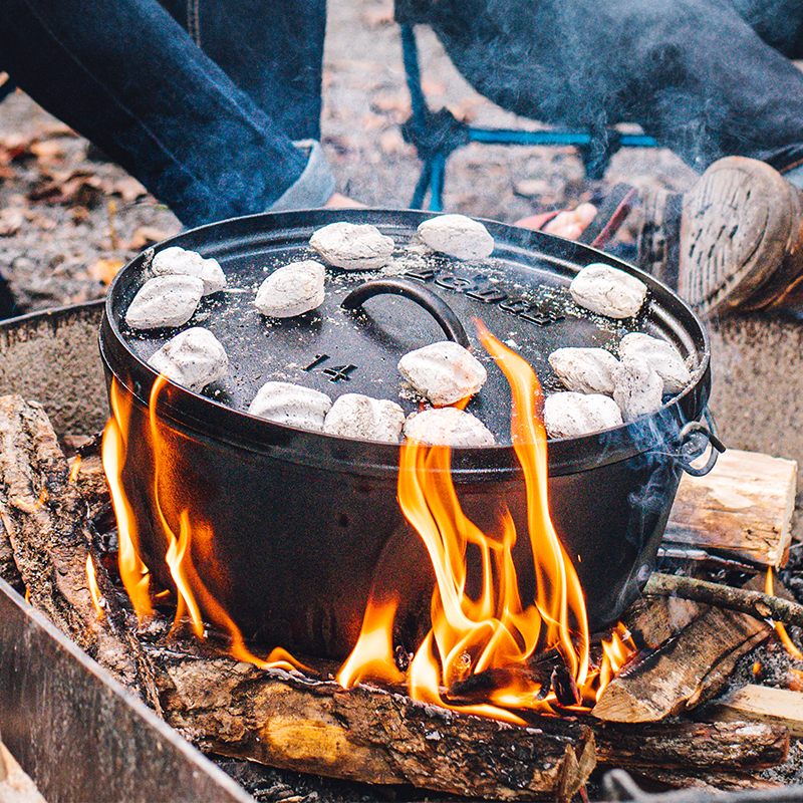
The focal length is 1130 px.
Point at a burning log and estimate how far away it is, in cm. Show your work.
Location: (682, 668)
Edges: (601, 719), (760, 620)
Size in pixels = sqrt((760 - 601)^2 + (719 - 620)^2) = 187 px
Physical size: about 11.4 cm
Depth = focal length * physical size / size in pixels = 1130 * 11.4 / 187 = 68.9 cm
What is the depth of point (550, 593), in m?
0.643
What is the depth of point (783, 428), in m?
0.972
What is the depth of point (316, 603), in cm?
64.0
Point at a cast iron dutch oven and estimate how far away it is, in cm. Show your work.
Location: (346, 491)
Edges: (130, 441), (703, 411)
Size in pixels = sqrt((703 - 130)^2 + (441 - 411)^2) = 574 px
Physical size: about 32.8 cm
Depth = focal length * physical size / size in pixels = 1130 * 32.8 / 574 = 64.6 cm
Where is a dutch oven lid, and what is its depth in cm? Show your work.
Location: (392, 334)
Edges: (106, 324), (709, 349)
Size in pixels = sqrt((709 - 106)^2 + (349 - 324)^2) = 604 px
Physical size: about 37.5 cm
Depth = focal length * physical size / size in pixels = 1130 * 37.5 / 604 = 70.2 cm
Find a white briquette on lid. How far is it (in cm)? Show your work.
Location: (352, 246)
Edges: (309, 239), (392, 251)
Size in pixels = sqrt((392 - 309)^2 + (251 - 239)^2) = 84 px
Physical size: about 5.6 cm
Depth = focal length * physical size / size in pixels = 1130 * 5.6 / 84 = 75.3 cm
